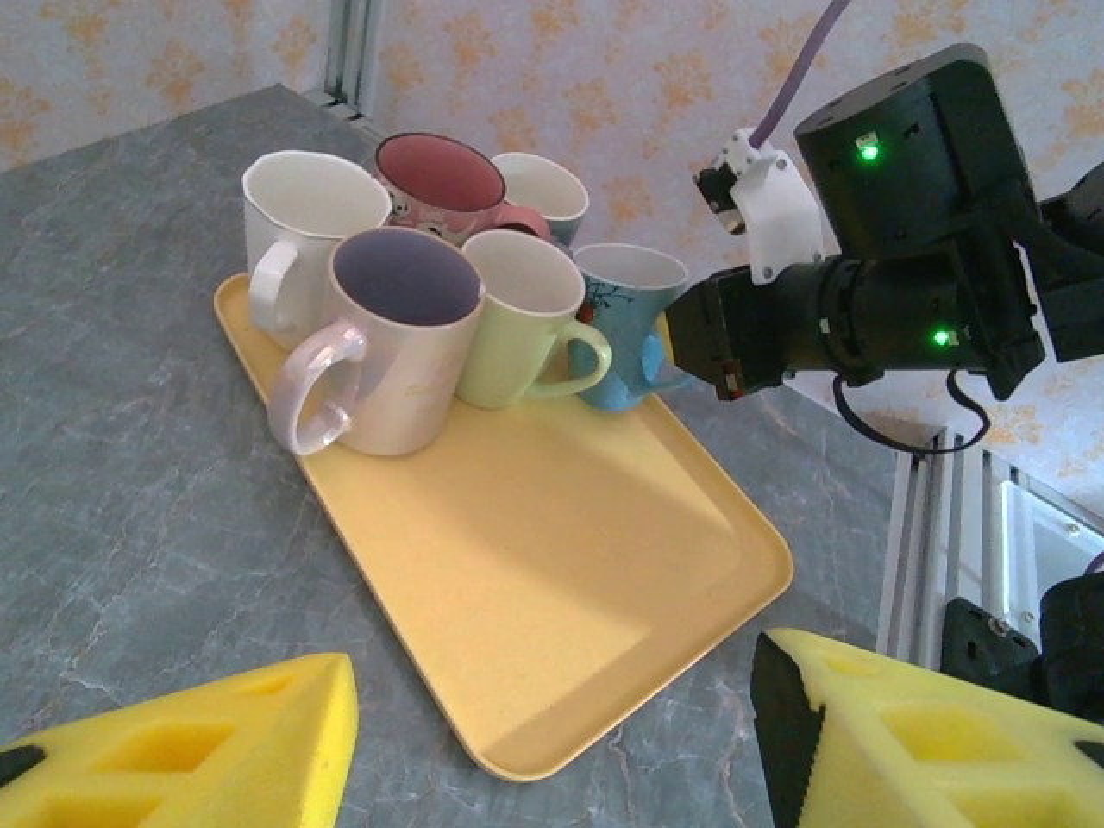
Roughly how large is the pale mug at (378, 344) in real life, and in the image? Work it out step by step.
Actual span ~ 13.4 cm
Edge pixels: (345, 444), (417, 231)
Apparent span = sqrt((417 - 345)**2 + (444 - 231)**2) = 225 px
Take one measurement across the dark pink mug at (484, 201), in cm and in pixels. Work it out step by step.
Actual span ~ 11.5 cm
Edge pixels: (377, 167), (546, 221)
Apparent span = sqrt((546 - 377)**2 + (221 - 167)**2) = 177 px
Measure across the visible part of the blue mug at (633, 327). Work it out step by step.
Actual span ~ 11.4 cm
Edge pixels: (629, 245), (637, 404)
Apparent span = sqrt((637 - 629)**2 + (404 - 245)**2) = 159 px
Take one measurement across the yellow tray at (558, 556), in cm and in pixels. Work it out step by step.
Actual span ~ 21.1 cm
Edge pixels: (488, 413), (653, 694)
Apparent span = sqrt((653 - 488)**2 + (694 - 413)**2) = 326 px
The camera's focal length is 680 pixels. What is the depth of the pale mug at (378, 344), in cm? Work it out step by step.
Distance from the camera = focal length * actual span / apparent span = 680 * 13.4 / 225 = 40.5 cm
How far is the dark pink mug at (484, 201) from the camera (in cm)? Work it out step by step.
Distance from the camera = focal length * actual span / apparent span = 680 * 11.5 / 177 = 44.2 cm
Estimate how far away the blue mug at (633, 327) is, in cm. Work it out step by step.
Distance from the camera = focal length * actual span / apparent span = 680 * 11.4 / 159 = 48.8 cm
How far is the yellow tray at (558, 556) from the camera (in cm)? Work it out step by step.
Distance from the camera = focal length * actual span / apparent span = 680 * 21.1 / 326 = 44.0 cm
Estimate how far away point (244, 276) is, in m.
0.474
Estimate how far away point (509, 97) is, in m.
0.684
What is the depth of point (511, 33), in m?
0.648
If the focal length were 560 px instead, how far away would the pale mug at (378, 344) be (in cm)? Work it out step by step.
Distance from the camera = focal length * actual span / apparent span = 560 * 13.4 / 225 = 33.4 cm
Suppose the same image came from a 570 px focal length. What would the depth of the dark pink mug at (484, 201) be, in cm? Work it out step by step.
Distance from the camera = focal length * actual span / apparent span = 570 * 11.5 / 177 = 37.0 cm
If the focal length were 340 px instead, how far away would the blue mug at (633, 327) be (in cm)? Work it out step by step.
Distance from the camera = focal length * actual span / apparent span = 340 * 11.4 / 159 = 24.4 cm
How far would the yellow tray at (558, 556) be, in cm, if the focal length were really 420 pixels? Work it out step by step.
Distance from the camera = focal length * actual span / apparent span = 420 * 21.1 / 326 = 27.2 cm
